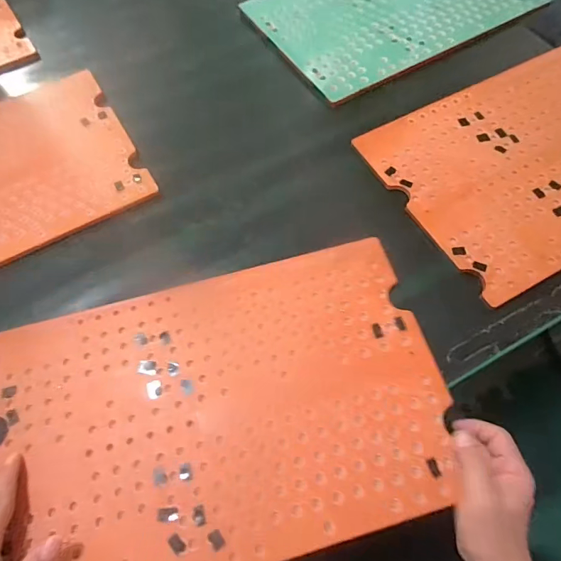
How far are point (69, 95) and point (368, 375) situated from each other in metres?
0.58

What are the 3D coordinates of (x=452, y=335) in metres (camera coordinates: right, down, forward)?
(0.182, 0.059, 0.440)

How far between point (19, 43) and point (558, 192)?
32.76 inches

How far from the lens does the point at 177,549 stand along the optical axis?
1.143 ft

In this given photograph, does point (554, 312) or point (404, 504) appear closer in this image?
point (404, 504)

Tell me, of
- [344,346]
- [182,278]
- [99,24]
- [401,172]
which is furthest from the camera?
[99,24]

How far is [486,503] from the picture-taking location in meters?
0.34

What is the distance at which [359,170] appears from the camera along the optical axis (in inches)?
21.22

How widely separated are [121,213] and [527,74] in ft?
1.94

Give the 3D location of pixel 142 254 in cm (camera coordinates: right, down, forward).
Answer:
(-15.9, -2.9, 48.5)

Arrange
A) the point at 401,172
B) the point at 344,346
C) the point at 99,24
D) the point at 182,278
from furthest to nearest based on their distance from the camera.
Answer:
1. the point at 99,24
2. the point at 401,172
3. the point at 182,278
4. the point at 344,346

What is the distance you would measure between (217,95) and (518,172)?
411 millimetres

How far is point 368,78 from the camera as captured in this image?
612 millimetres

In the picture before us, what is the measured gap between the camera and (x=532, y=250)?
0.47 m

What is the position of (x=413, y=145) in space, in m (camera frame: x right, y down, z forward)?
(0.175, -0.176, 0.548)

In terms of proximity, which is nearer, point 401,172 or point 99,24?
point 401,172

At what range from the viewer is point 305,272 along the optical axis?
47.3cm

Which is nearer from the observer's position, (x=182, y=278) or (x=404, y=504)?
(x=404, y=504)

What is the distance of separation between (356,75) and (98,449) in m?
0.58

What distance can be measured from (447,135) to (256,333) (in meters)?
0.37

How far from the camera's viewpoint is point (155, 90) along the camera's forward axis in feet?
1.99

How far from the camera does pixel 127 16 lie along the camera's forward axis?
735mm

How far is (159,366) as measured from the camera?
42.4cm
